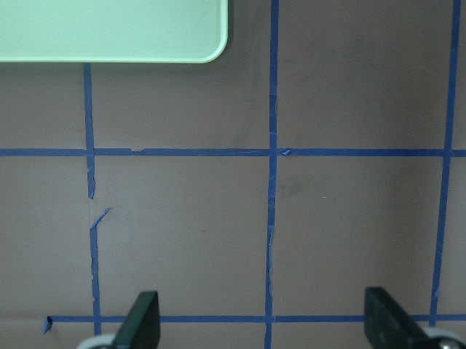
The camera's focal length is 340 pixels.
After going 200 mm forward, am I still short of the rectangular mint-green tray at (109, 28)? (Y/N)
Y
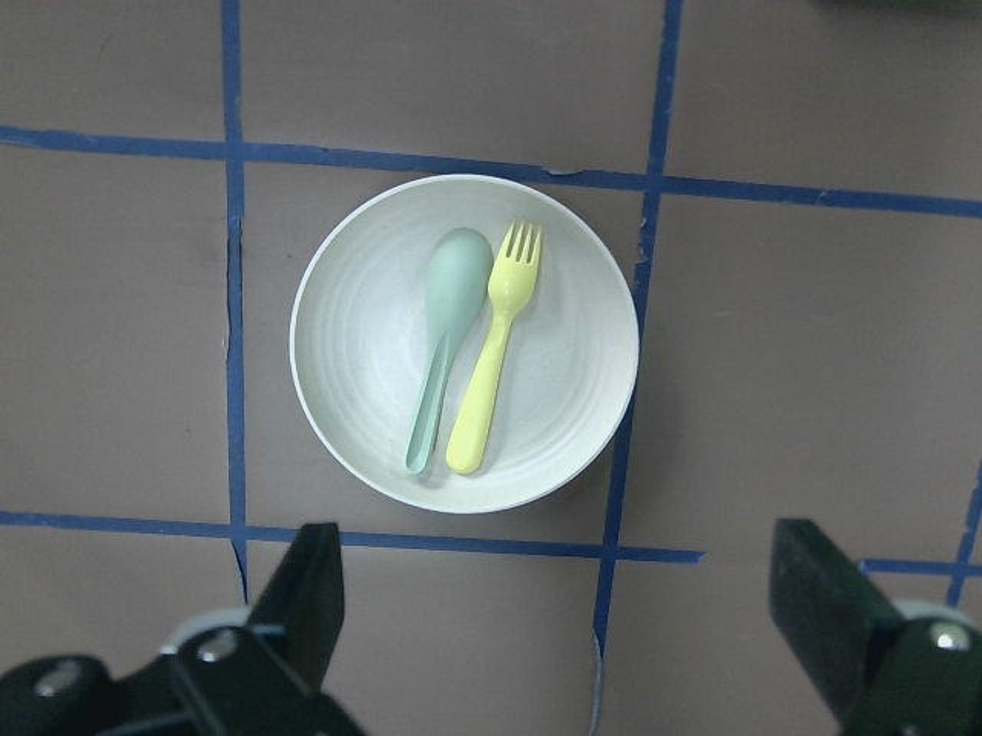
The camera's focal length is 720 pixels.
After going 110 mm forward, am I still short of the grey-green spoon? (Y/N)
Y
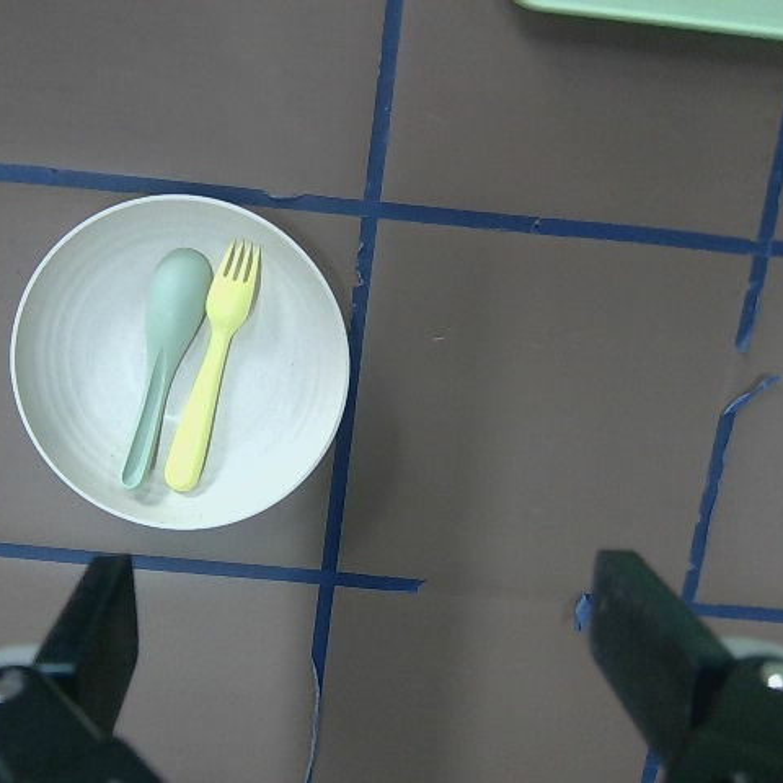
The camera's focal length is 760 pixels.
After going 200 mm forward, am I still short of the plate at (80, 359)? (Y/N)
Y
